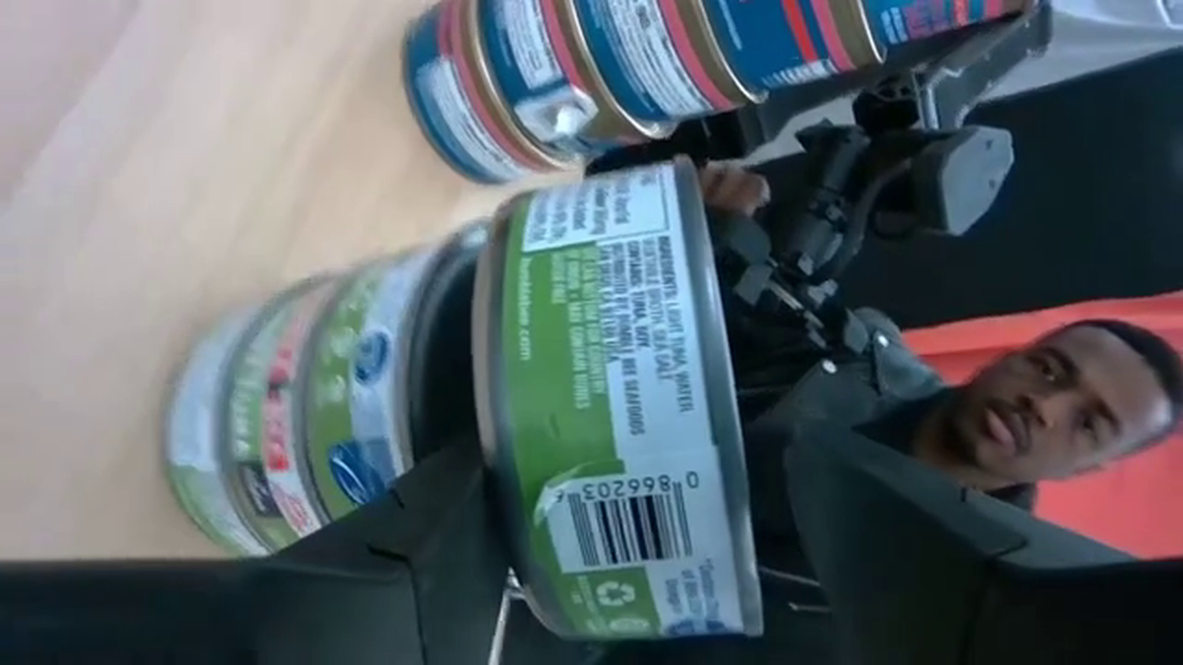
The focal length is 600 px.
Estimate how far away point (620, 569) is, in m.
0.09
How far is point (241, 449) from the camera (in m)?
0.14
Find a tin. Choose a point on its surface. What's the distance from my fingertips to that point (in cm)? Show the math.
Where the fingertips would meet: pixel (652, 443), depth ≈ 11.0 cm
Tin: pixel (601, 353), depth ≈ 8.3 cm
Ahead = object depth - fingertip depth = 8.3 - 11.0 = -2.7 cm
Right of the fingertips ≈ -1.0 cm
Down from the fingertips ≈ -1.7 cm
Total distance = √(ahead² + right² + down²) = √((-2.7)² + (-1.0)² + (-1.7)²) = 3.3 cm
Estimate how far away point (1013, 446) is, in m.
0.63
